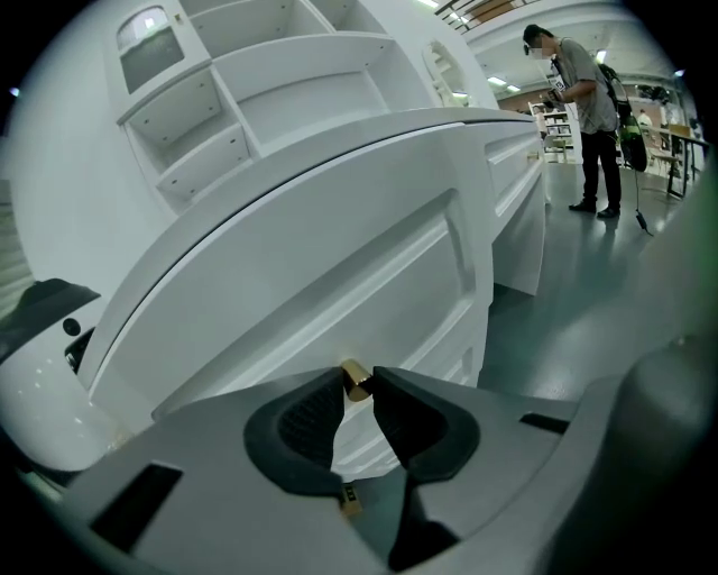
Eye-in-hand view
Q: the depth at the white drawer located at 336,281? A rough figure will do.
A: Estimated at 0.11 m.
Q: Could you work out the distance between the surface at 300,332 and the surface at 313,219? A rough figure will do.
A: About 0.07 m, straight-line.
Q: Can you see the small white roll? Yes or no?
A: no
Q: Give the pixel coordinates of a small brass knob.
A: 355,377
